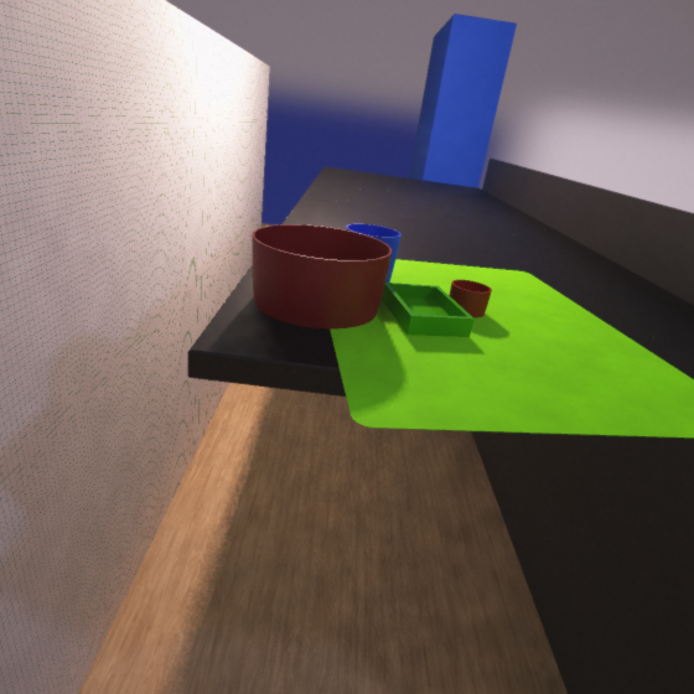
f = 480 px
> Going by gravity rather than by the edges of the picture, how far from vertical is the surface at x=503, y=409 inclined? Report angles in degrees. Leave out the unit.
90
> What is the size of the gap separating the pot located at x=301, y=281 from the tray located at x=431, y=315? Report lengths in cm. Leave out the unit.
1.4
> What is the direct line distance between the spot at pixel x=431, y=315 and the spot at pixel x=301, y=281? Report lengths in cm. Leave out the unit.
14.9
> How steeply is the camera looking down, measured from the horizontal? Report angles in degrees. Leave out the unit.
25
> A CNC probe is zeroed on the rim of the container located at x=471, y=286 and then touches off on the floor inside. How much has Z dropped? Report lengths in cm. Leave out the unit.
2.6
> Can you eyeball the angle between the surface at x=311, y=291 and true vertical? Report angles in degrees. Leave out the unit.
4
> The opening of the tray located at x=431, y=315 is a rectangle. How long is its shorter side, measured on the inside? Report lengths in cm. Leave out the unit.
6.4
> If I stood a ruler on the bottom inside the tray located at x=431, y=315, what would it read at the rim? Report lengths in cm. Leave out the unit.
1.7
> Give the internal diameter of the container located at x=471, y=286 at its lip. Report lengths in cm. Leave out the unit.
4.6
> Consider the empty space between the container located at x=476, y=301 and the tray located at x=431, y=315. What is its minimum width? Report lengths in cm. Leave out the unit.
0.8
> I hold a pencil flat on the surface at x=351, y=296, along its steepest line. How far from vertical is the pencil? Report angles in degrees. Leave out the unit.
4
